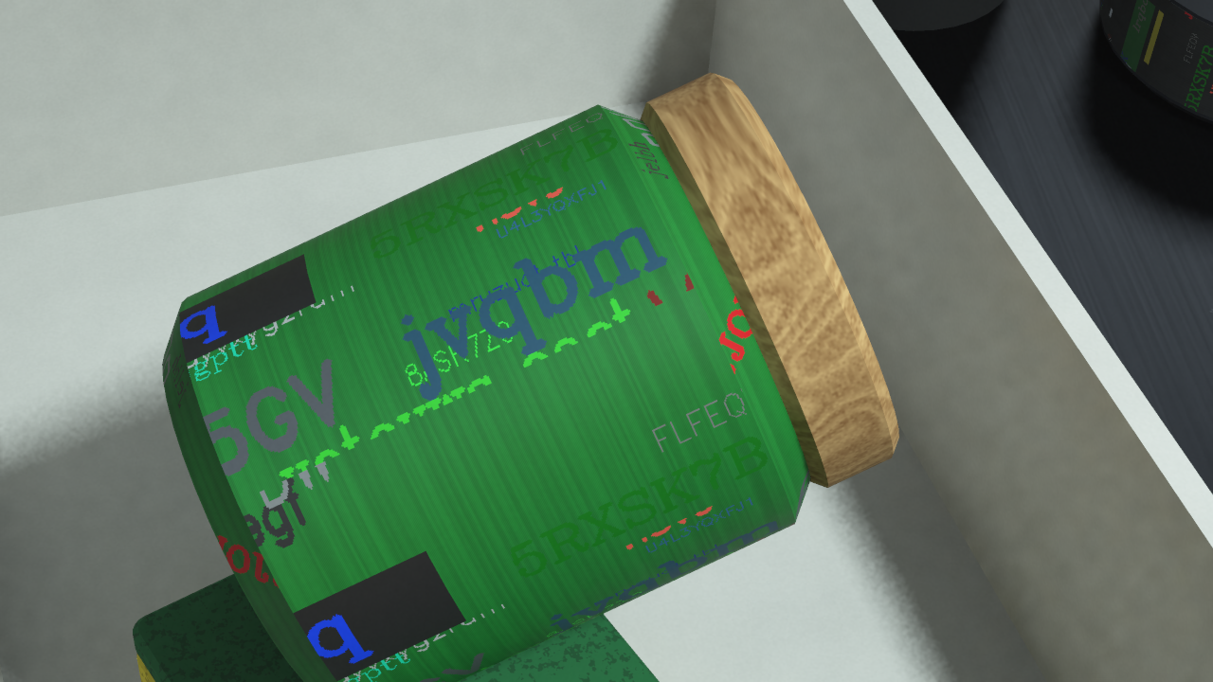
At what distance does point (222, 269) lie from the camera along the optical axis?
46.8 cm

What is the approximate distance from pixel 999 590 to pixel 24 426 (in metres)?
0.201

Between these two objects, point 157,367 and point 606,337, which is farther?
point 157,367

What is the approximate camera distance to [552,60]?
49.7 cm

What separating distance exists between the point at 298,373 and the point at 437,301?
0.073ft

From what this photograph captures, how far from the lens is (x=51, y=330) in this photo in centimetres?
45.2

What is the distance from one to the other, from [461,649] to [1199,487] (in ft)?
0.410

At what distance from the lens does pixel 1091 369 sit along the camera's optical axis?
0.362 meters

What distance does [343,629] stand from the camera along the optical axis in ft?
0.987

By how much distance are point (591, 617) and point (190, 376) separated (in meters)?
0.072

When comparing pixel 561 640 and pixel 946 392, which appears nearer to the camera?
pixel 561 640

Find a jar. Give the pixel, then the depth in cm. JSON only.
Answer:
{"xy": [525, 391], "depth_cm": 29.5}

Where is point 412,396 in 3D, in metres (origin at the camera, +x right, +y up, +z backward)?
(-0.027, -0.008, -0.296)

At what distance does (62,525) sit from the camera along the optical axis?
1.365 feet

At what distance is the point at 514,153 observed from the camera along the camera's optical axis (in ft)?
1.044

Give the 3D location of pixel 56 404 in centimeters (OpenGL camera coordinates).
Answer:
(-11.5, -1.3, -43.8)

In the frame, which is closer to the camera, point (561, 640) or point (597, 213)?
point (597, 213)

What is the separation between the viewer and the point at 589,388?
29.5 centimetres
